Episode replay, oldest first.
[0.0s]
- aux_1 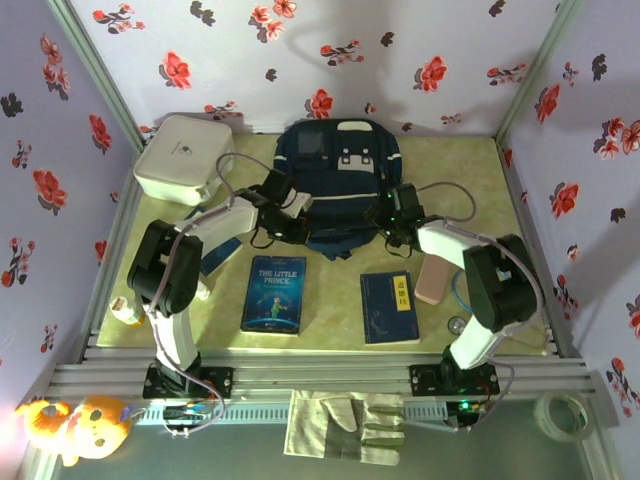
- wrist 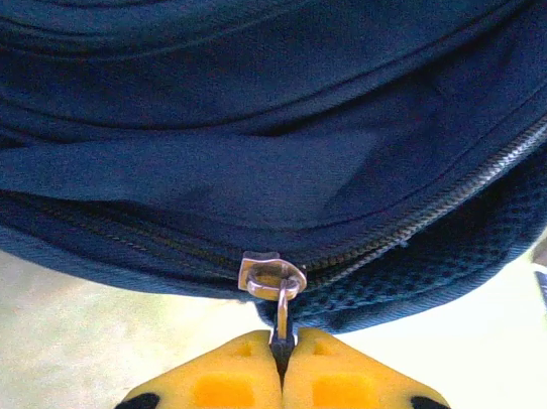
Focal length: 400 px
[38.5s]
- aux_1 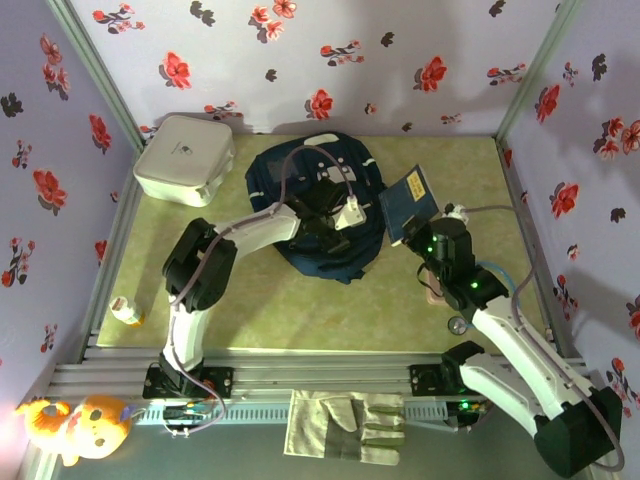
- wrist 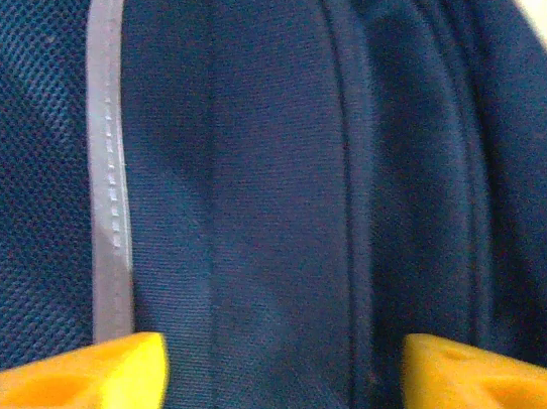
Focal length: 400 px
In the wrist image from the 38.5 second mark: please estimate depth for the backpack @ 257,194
The backpack @ 257,194 sits about 0.089 m away.
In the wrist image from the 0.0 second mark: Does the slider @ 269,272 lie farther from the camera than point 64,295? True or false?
false
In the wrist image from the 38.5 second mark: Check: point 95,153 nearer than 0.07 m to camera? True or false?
false
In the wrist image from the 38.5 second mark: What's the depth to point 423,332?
About 0.095 m from the camera.
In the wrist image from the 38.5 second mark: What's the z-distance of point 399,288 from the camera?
Roughly 0.095 m from the viewpoint.
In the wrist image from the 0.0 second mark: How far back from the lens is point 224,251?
The depth is 0.106 m.
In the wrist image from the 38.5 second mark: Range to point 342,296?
About 0.086 m.
